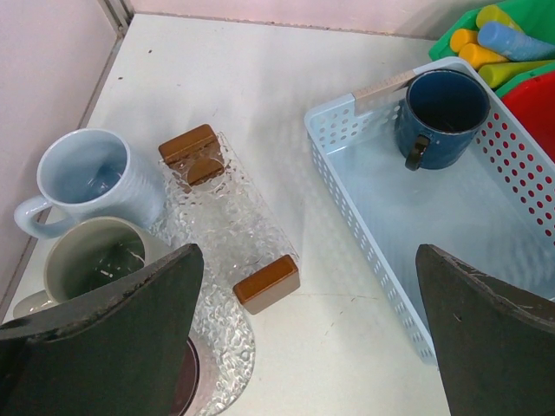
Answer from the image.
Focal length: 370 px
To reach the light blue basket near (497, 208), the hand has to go right.
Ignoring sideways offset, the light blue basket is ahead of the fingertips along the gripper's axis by 20.4 cm.
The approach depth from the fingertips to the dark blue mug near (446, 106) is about 30.6 cm.
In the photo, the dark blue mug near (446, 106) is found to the right of the gripper.
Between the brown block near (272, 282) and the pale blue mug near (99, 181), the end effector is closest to the brown block.
